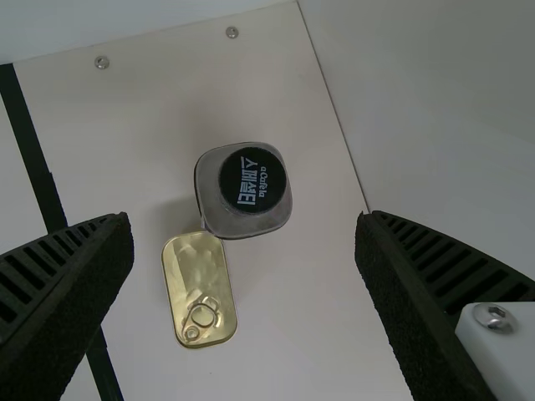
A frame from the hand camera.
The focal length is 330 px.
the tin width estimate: 5 cm
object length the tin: 10 cm
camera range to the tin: 29 cm
